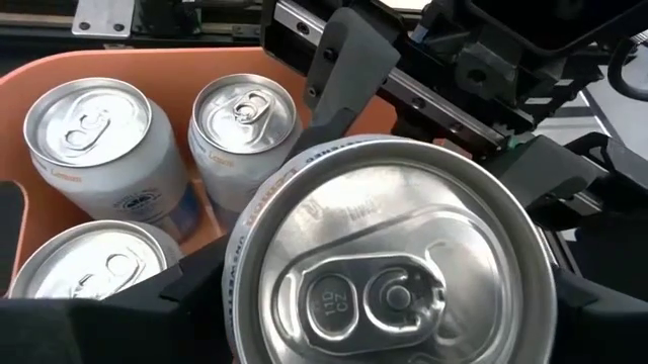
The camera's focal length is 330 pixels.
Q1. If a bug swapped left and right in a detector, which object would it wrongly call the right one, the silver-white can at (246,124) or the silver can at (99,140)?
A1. the silver can

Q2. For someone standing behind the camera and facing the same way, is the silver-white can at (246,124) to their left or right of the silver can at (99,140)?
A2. right

